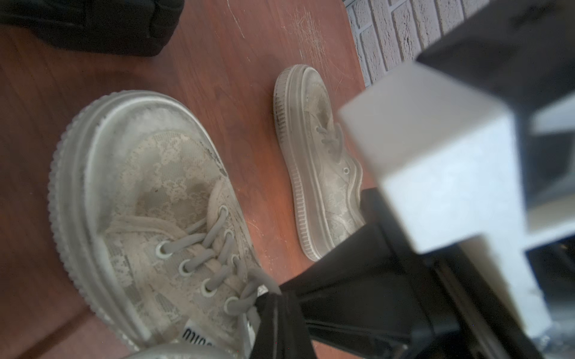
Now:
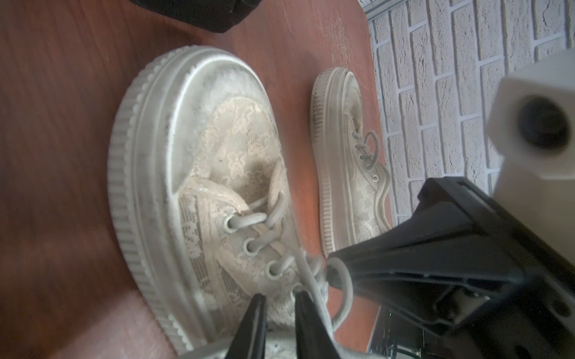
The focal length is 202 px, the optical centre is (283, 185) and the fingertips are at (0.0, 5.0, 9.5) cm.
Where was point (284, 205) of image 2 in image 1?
[228, 220]
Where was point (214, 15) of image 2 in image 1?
[133, 44]
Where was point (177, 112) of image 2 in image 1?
[91, 162]
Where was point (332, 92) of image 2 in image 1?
[291, 91]
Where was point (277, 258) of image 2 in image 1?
[211, 276]
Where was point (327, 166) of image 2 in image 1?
[296, 164]
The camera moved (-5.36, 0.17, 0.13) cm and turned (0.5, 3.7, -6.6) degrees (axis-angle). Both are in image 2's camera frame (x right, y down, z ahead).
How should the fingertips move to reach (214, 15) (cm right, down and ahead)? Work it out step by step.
Match in image 1: (133, 44)
Lens distortion: small
Without the rotation = (133, 44) rotated by (-0.5, -3.7, 6.6) degrees = (131, 22)
Parallax in x = 131 - 214 = -83 px
Pixels from centre = 131 - 283 = -152 px
Depth = (focal length * move right - pixels from centre * move ahead) / parallax = (202 * (-5.36) - (-152) * 0.13) / (-83) = (-1082.72 - (-19.76)) / (-83) = -1062.96 / (-83) = 12.8 cm
Right of the camera: about -4.3 cm
Down from the camera: about -10.2 cm
From the fingertips = (right, down, depth) - fingertips = (-4.3, -10.2, 12.8) - (0.0, 5.0, 9.5) = (-4.3, -15.2, 3.3) cm
Is that point where the fingertips would close? no
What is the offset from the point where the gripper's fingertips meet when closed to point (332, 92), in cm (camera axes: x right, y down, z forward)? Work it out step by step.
Match in image 1: (291, 91)
Lens distortion: small
Without the rotation = (291, 91) rotated by (-0.5, -3.7, 6.6) degrees = (289, 94)
Parallax in x = 289 - 332 = -43 px
Pixels from centre = 289 - 283 = 6 px
Depth = (focal length * move right - pixels from centre * move ahead) / parallax = (202 * (-5.36) - 6 * 0.13) / (-43) = (-1082.72 - 0.78) / (-43) = -1083.5 / (-43) = 25.2 cm
Right of the camera: about 6.1 cm
Down from the camera: about -10.9 cm
From the fingertips = (right, down, depth) - fingertips = (6.1, -10.9, 25.2) - (0.0, 5.0, 9.5) = (6.1, -15.9, 15.7) cm
Is that point where the fingertips would close? no
